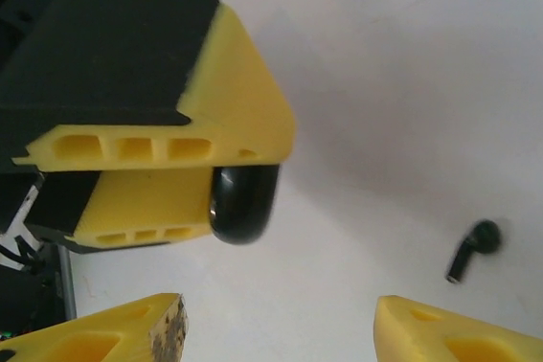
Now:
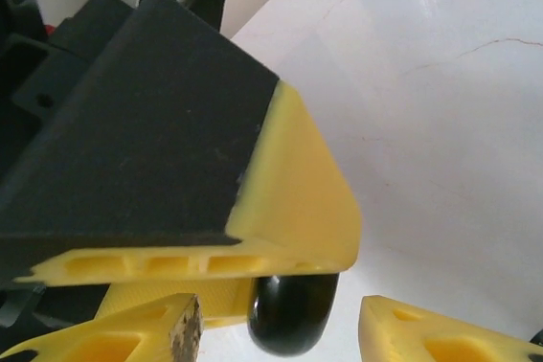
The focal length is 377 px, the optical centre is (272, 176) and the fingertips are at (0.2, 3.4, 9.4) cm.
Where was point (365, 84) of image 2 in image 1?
[322, 45]
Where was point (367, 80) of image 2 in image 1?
[324, 41]
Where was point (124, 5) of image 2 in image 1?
out of view
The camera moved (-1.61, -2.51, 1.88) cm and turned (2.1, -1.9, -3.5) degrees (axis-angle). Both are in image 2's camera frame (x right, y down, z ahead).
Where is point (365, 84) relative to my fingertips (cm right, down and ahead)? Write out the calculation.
Match in image 1: (322, 45)
Lens distortion: small
Without the rotation = (322, 45) rotated by (-2.1, 1.9, 3.5) degrees = (342, 63)
Parallax in x = 342 - 365 = -23 px
Pixels from centre = 342 - 272 = 70 px
Depth = (focal length * move right - pixels from centre * move ahead) / parallax = (377 * (-1.61) - 70 * 1.88) / (-23) = (-606.97 - 131.6) / (-23) = -738.57 / (-23) = 32.1 cm
Right of the camera = (x - centre x) * depth / focal length = (365 - 272) * 32.1 / 377 = 7.9 cm
Down from the camera = (y - centre y) * depth / focal length = (84 - 176) * 32.1 / 377 = -7.8 cm
From the fingertips = (right, down, depth) - fingertips = (7.9, -7.8, 32.1) - (0.2, 3.4, 9.4) = (7.7, -11.2, 22.7) cm
Between the fingers? no
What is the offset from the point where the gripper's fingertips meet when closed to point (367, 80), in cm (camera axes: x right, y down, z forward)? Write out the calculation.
Match in image 1: (324, 41)
Lens distortion: small
Without the rotation = (324, 41) rotated by (-2.1, 1.9, 3.5) degrees = (344, 59)
Parallax in x = 344 - 367 = -23 px
Pixels from centre = 344 - 272 = 72 px
Depth = (focal length * move right - pixels from centre * move ahead) / parallax = (377 * (-1.61) - 72 * 1.88) / (-23) = (-606.97 - 135.36) / (-23) = -742.33 / (-23) = 32.3 cm
Right of the camera = (x - centre x) * depth / focal length = (367 - 272) * 32.3 / 377 = 8.1 cm
Down from the camera = (y - centre y) * depth / focal length = (80 - 176) * 32.3 / 377 = -8.2 cm
From the fingertips = (right, down, depth) - fingertips = (8.1, -8.2, 32.3) - (0.2, 3.4, 9.4) = (7.9, -11.6, 22.9) cm
Between the fingers? no
